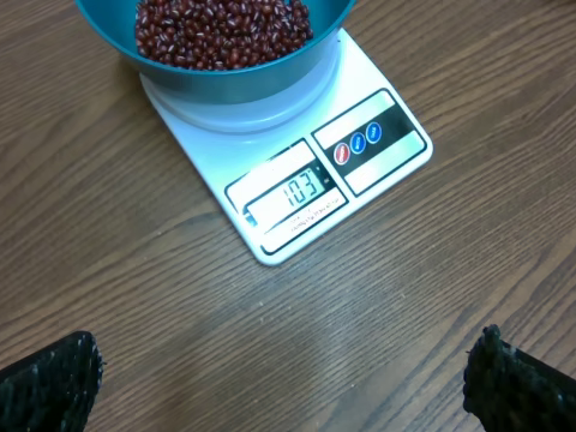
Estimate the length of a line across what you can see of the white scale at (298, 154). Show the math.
Actual span ≈ 15.0 cm
Edges: (202, 176), (372, 62)
Apparent span = √((372 - 202)² + (176 - 62)²) = 205 px
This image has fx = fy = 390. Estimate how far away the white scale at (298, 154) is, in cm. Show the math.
Distance from the camera = focal length · actual span / apparent span = 390 · 15.0 / 205 = 28.5 cm
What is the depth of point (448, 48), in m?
0.32
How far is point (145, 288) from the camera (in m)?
0.27
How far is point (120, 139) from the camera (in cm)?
29.4
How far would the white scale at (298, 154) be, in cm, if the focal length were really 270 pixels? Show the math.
Distance from the camera = focal length · actual span / apparent span = 270 · 15.0 / 205 = 19.8 cm
